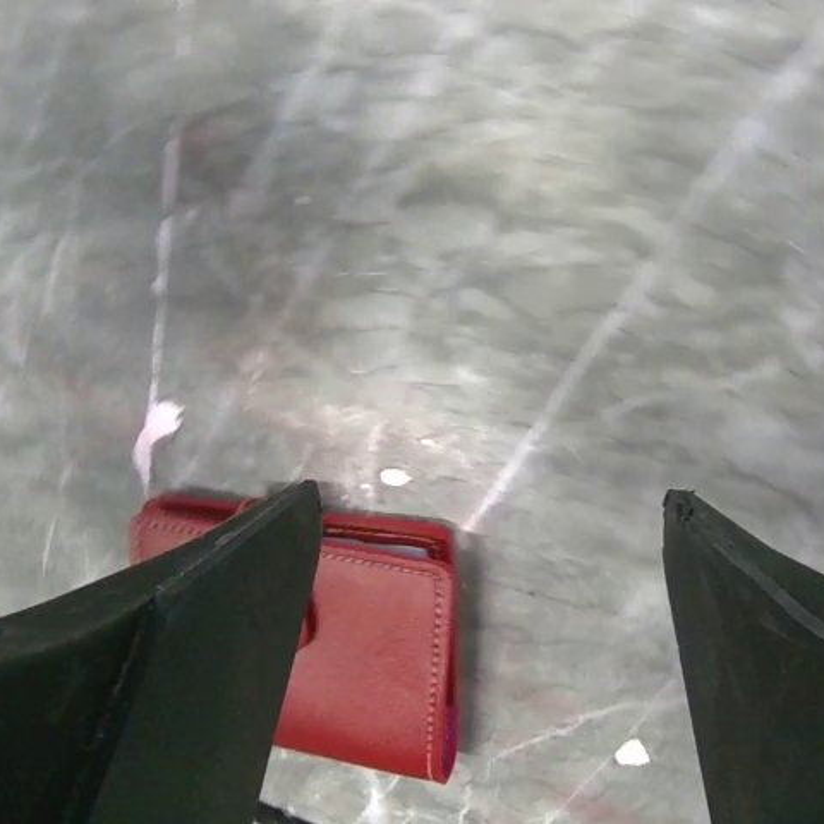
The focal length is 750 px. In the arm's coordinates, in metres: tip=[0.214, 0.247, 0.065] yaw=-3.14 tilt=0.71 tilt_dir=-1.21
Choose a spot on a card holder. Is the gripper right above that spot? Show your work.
Card holder: at (371, 699)
Going straight down, the gripper lands at: (555, 435)
Offset right in the image ≈ -0.050 m
Offset up in the image ≈ -0.079 m
Image right, in the arm's axes = (cos(yaw), sin(yaw)) = (cos(-3.14), sin(-3.14)) = (-1.000, -0.002)
Image up, in the arm's axes = (-sin(yaw), cos(yaw)) = (0.002, -1.000)
Move = offset right * image right + offset up * image up = -0.050 * (-1.000, -0.002) + (-0.079) * (0.002, -1.000) = (0.050, 0.079) m
Goal = tip + move = (0.214, 0.247) + (0.050, 0.079) = (0.264, 0.326) m
Length of the move = sqrt(0.050^2 + 0.079^2) = 0.093 m
Lined up (within 0.02 m)? 0.093 >= 0.02, so no
